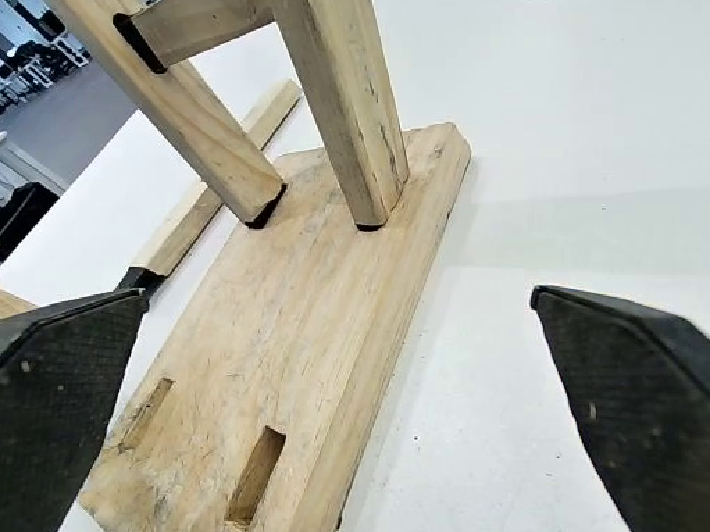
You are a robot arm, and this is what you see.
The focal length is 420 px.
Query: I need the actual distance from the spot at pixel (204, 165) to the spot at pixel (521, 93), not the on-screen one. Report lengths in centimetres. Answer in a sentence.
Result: The estimated distance from the spot at pixel (521, 93) to the spot at pixel (204, 165) is 18.3 cm.
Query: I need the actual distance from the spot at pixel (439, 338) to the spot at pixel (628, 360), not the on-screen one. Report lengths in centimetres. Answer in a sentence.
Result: The estimated distance from the spot at pixel (628, 360) to the spot at pixel (439, 338) is 11.5 cm.
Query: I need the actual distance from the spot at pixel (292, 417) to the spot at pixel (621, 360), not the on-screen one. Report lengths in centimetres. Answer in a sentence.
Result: The estimated distance from the spot at pixel (621, 360) to the spot at pixel (292, 417) is 12.5 cm.
